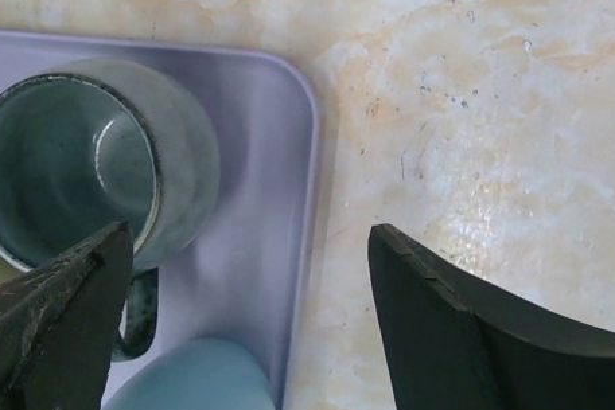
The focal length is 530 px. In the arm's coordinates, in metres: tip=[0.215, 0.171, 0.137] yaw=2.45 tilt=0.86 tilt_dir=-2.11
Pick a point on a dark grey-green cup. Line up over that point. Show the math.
Dark grey-green cup: pixel (92, 144)
Spot straight below the gripper: (296, 200)
Error right in the image ≈ -0.107 m
Error up in the image ≈ 0.028 m
Image right, in the arm's axes = (cos(yaw), sin(yaw)) = (cos(2.45), sin(2.45)) = (-0.770, 0.638)
Image up, in the arm's axes = (-sin(yaw), cos(yaw)) = (-0.638, -0.770)
Move = error right * image right + error up * image up = -0.107 * (-0.770, 0.638) + 0.028 * (-0.638, -0.770) = (0.065, -0.090) m
Goal = tip + move = (0.215, 0.171) + (0.065, -0.090) = (0.280, 0.081) m
Length of the move = sqrt(0.065^2 + (-0.090)^2) = 0.111 m
Lined up before moving (within 0.02 m)? 0.111 >= 0.02, so no
